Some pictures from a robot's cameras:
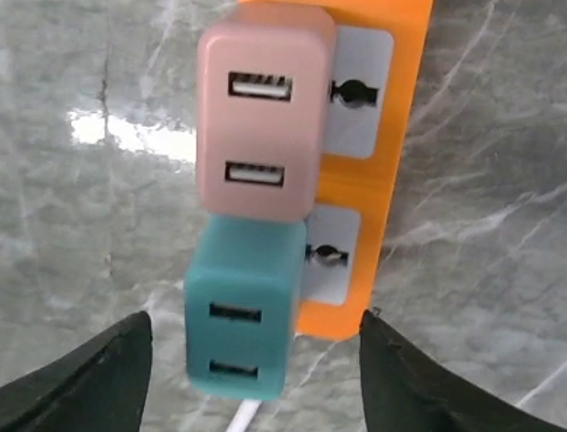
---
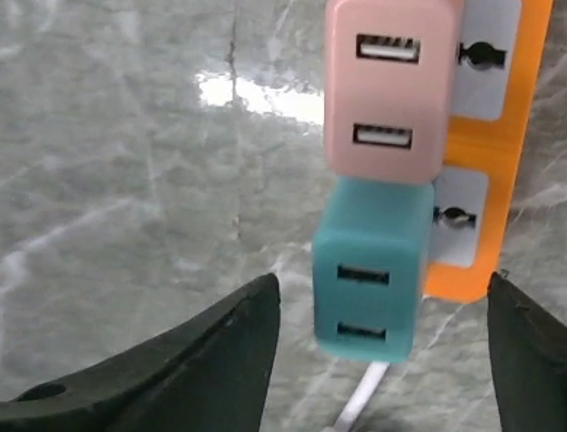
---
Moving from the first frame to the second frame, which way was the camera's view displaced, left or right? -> Left.
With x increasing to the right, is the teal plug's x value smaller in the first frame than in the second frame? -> Yes.
